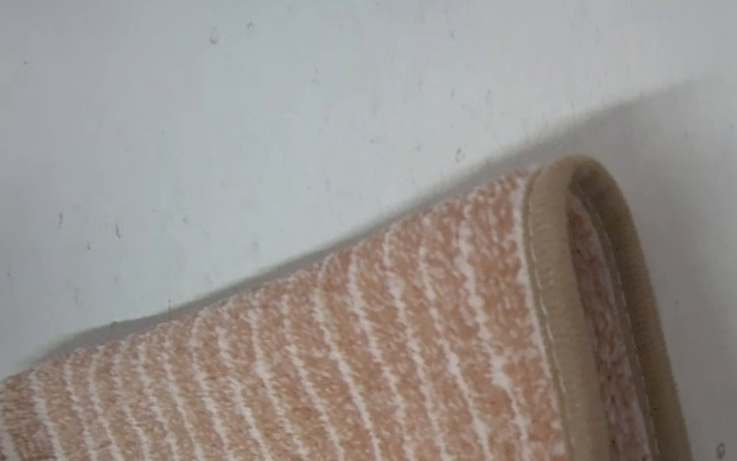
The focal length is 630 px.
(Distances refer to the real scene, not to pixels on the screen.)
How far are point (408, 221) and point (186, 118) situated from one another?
0.359ft

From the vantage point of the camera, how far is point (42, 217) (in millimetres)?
269

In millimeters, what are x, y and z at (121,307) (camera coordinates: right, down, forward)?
(-75, 26, 237)

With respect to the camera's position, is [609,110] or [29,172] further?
[29,172]

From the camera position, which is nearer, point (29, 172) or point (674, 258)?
point (674, 258)

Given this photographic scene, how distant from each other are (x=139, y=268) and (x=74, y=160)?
0.049 metres

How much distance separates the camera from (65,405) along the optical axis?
0.216 m

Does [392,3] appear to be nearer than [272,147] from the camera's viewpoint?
Yes

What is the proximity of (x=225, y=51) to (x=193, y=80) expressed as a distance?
0.015 meters

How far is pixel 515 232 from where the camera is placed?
0.113 metres

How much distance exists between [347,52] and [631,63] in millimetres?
79

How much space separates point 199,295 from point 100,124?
7.1 cm

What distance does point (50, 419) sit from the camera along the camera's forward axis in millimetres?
220

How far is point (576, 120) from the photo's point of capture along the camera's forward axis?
0.136m

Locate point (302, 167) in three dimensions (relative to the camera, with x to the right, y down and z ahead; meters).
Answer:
(-0.015, -0.015, 0.189)

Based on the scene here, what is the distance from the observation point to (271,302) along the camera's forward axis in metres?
0.162

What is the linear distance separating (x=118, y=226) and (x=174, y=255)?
1.13 inches

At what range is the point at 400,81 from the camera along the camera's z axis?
170 millimetres

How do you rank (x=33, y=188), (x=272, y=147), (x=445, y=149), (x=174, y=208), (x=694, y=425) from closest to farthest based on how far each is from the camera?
1. (x=694, y=425)
2. (x=445, y=149)
3. (x=272, y=147)
4. (x=174, y=208)
5. (x=33, y=188)

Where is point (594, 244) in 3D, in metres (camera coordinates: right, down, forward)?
(0.043, 0.002, 0.113)

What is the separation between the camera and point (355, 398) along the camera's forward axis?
142 mm

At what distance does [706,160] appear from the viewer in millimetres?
116

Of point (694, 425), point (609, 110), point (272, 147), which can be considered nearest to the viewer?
point (694, 425)
